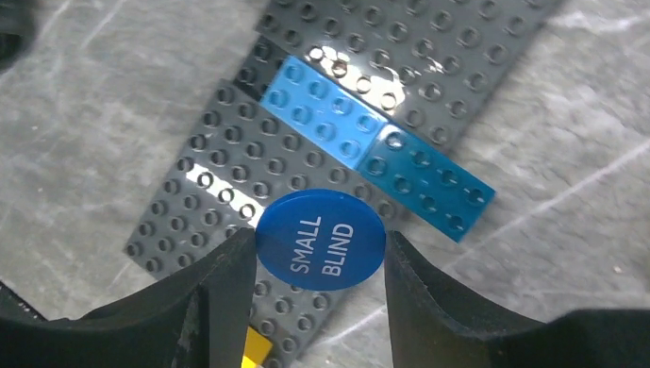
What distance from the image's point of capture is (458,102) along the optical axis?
206 mm

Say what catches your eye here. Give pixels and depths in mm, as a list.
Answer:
- round blue button [321,240]: 147 mm

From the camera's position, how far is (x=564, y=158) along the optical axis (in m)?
0.22

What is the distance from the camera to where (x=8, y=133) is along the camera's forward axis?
0.30 m

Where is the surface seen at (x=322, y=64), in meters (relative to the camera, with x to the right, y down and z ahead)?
(-0.001, -0.065, 0.225)

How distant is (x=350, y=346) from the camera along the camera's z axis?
251mm

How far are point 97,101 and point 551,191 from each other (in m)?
0.29

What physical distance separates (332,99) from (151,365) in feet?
0.55

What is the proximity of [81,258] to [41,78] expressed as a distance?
13.0 centimetres

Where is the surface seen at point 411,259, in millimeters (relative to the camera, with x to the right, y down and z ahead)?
(23, 20, 109)

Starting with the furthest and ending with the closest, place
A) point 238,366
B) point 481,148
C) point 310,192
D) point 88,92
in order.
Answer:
point 88,92, point 481,148, point 310,192, point 238,366

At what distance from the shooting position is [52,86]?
0.29 meters

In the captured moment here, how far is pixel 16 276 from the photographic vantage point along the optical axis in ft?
1.01

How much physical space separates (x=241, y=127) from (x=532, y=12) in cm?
16.3

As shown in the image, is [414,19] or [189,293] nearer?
[189,293]

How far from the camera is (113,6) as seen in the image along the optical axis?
275mm

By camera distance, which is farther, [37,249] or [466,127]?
[37,249]

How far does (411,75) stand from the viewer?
0.698 feet
